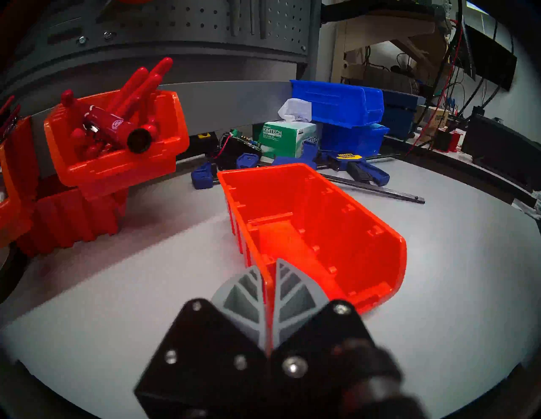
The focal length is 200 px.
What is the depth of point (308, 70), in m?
0.495
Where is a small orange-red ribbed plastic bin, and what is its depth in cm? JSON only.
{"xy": [292, 216], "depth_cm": 27.0}
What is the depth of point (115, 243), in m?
0.223
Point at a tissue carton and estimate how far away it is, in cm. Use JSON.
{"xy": [280, 137], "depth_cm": 41.8}
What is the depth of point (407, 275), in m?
0.198
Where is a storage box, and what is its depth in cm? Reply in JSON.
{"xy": [344, 105], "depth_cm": 37.0}
